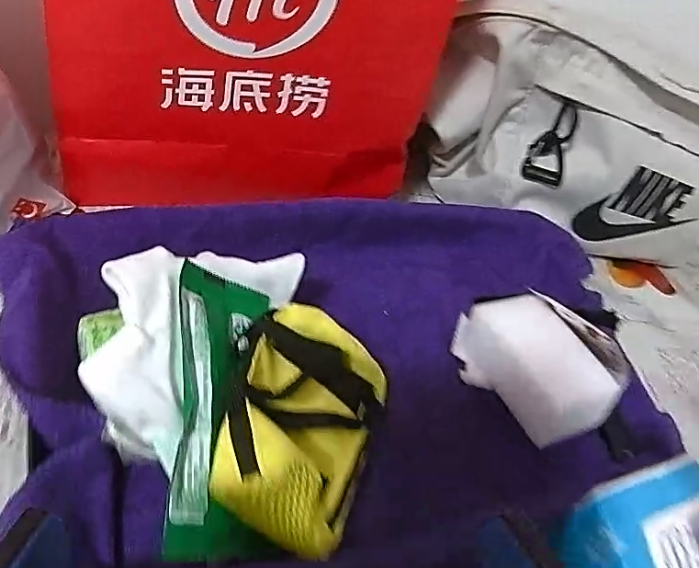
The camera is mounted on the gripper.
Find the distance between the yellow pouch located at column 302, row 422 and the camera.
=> 22.7 centimetres
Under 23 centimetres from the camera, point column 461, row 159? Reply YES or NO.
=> NO
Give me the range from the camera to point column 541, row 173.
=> 37.9 centimetres
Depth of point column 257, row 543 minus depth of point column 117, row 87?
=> -9.0 centimetres
